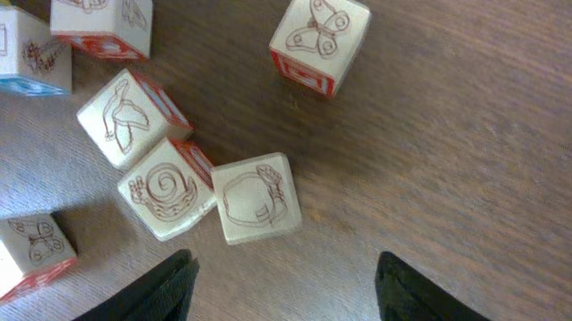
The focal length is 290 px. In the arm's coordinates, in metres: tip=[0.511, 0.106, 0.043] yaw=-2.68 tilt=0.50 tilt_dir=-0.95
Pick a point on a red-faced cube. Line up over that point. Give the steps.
Red-faced cube: pixel (37, 251)
Spot straight below the gripper: (291, 234)
Error right in the image ≈ -0.121 m
Error up in the image ≈ -0.008 m
Image right, in the arm's axes = (cos(yaw), sin(yaw)) = (cos(-2.68), sin(-2.68)) = (-0.895, -0.445)
Image up, in the arm's axes = (-sin(yaw), cos(yaw)) = (0.445, -0.895)
Move = error right × image right + error up × image up = -0.121 × (-0.895, -0.445) + (-0.008) × (0.445, -0.895) = (0.105, 0.061) m
Target = tip + move = (0.511, 0.106) + (0.105, 0.061) = (0.616, 0.167) m
Length of the move = √(0.105² + 0.061²) = 0.121 m
Lined up already (within 0.02 m)? 0.121 ≥ 0.02, so no
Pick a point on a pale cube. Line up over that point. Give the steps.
Pale cube: pixel (320, 31)
Spot straight below the gripper: (291, 234)
Error right in the image ≈ 0.012 m
Error up in the image ≈ 0.088 m
Image right, in the arm's axes = (cos(yaw), sin(yaw)) = (cos(-2.68), sin(-2.68)) = (-0.895, -0.445)
Image up, in the arm's axes = (-sin(yaw), cos(yaw)) = (0.445, -0.895)
Move = error right × image right + error up × image up = 0.012 × (-0.895, -0.445) + 0.088 × (0.445, -0.895) = (0.028, -0.084) m
Target = tip + move = (0.511, 0.106) + (0.028, -0.084) = (0.539, 0.022) m
Length of the move = √(0.028² + (-0.084)²) = 0.089 m
Lined up already (within 0.02 m)? 0.089 ≥ 0.02, so no
